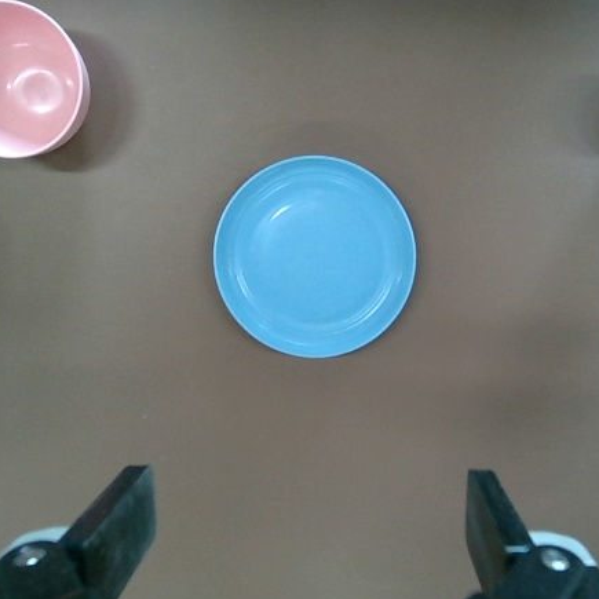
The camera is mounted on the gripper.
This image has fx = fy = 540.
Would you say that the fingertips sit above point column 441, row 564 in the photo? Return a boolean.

True

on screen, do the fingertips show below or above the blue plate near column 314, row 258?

Below

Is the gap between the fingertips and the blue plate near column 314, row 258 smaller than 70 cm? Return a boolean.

True

